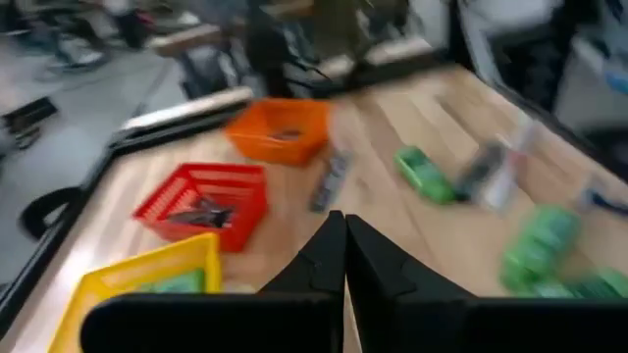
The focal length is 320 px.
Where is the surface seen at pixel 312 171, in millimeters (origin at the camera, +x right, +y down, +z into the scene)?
(-6, -15, 515)

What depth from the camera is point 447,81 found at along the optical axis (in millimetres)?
630

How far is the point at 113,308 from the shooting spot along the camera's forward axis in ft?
0.113

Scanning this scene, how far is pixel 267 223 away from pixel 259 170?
7.6cm

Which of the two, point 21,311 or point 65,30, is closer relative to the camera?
point 21,311

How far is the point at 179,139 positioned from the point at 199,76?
1464 millimetres

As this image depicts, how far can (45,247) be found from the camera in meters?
0.503

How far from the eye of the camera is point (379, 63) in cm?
72.9

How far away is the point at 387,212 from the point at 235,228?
0.192m

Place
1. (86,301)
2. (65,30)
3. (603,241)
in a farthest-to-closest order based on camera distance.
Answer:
(65,30), (86,301), (603,241)

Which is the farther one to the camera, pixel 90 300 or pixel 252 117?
pixel 252 117

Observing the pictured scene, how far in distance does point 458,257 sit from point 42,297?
1.820 ft

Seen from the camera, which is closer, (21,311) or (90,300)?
(90,300)

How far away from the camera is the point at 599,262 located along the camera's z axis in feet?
0.968

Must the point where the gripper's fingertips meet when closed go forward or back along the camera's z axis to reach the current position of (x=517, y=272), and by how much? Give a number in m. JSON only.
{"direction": "forward", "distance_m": 0.177}

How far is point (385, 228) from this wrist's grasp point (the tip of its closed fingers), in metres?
0.293

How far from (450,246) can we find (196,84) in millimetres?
2054

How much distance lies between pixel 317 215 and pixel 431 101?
12.85 inches

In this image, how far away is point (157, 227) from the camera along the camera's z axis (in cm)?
42.4

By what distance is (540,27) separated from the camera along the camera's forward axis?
0.684 meters

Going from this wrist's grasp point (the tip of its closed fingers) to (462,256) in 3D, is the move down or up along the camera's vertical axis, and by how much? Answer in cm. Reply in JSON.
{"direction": "down", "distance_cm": 6.2}

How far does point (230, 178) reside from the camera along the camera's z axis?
1.606ft

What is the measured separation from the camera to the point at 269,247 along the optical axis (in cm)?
41.4

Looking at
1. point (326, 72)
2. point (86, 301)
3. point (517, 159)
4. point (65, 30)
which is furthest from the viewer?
point (65, 30)

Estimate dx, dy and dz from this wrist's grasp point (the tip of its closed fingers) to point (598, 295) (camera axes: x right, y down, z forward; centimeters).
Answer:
(21.2, 7.2, 13.8)

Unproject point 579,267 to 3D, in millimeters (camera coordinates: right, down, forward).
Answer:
(248, 82, 295)

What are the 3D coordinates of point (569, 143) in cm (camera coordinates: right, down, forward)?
(34.1, -4.9, 42.2)
